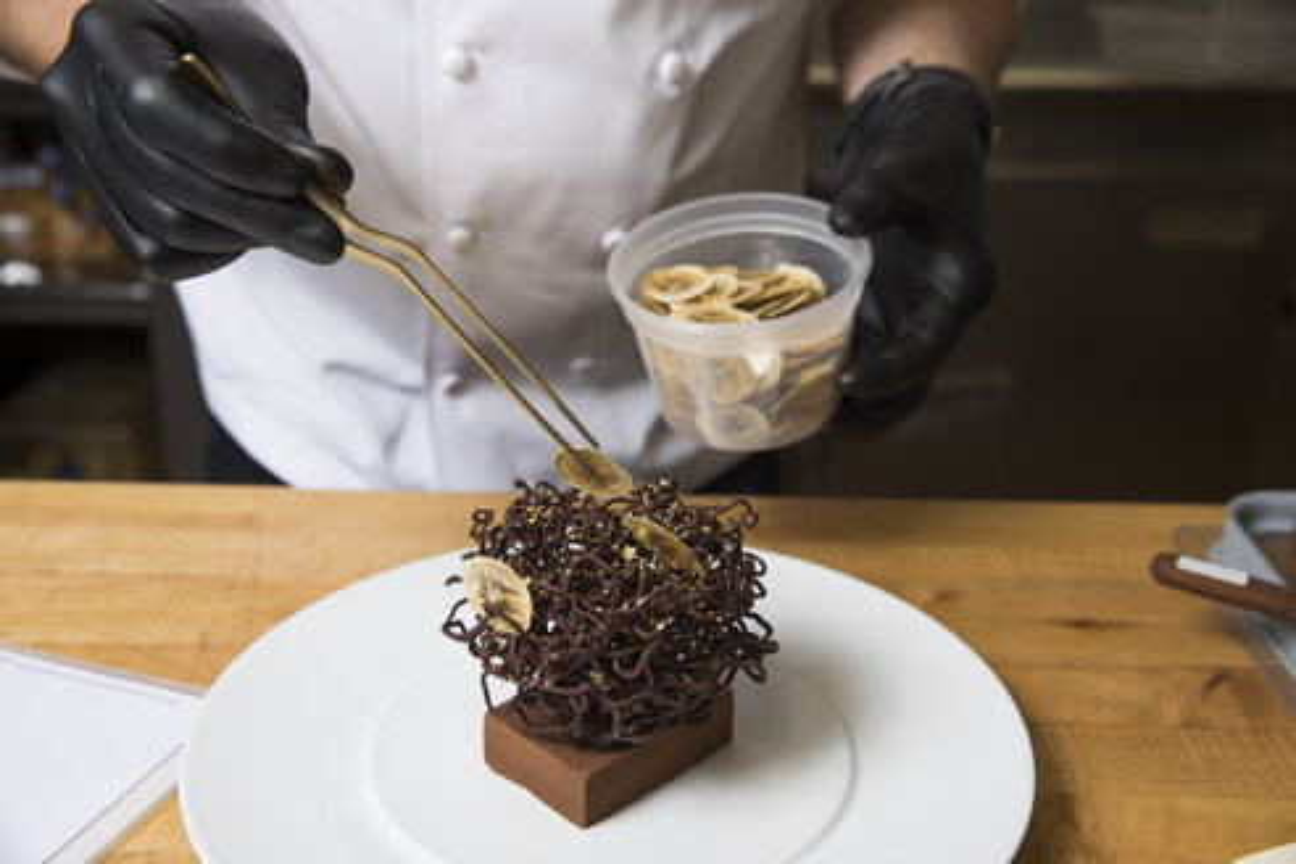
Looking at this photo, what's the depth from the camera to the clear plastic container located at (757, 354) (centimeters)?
81.9 centimeters.

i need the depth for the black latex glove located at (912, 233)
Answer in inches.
Close to 37.3 inches.

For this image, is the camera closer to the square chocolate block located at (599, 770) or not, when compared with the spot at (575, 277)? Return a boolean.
true

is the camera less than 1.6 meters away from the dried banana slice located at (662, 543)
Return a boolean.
true

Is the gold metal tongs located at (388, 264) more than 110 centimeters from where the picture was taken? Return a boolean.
false

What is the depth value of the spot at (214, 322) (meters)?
1.012 meters.

